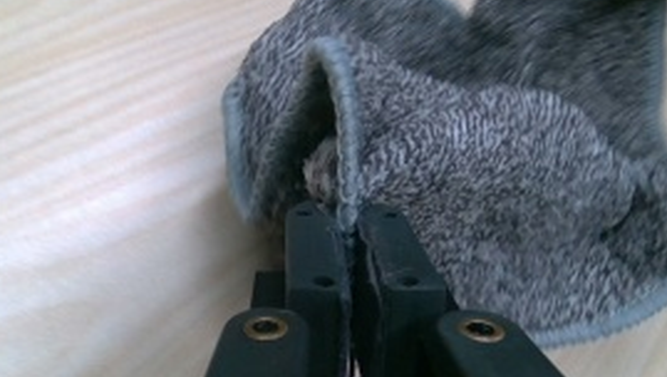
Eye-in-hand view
What depth does the camera see the hem located at <345, 117> at? Answer in a sentence.
The distance between the lens and the hem located at <345, 117> is 111mm.
What's the depth to the point at <16, 234>? Answer in a sentence.
The camera is separated from the point at <16, 234> by 144mm.
Assess if the point at <566, 105> is at a larger distance from the camera than the point at <326, 350>.
yes
distance camera the point at <264, 231>
Answer in a sentence.
The camera sees the point at <264, 231> at a depth of 177mm.
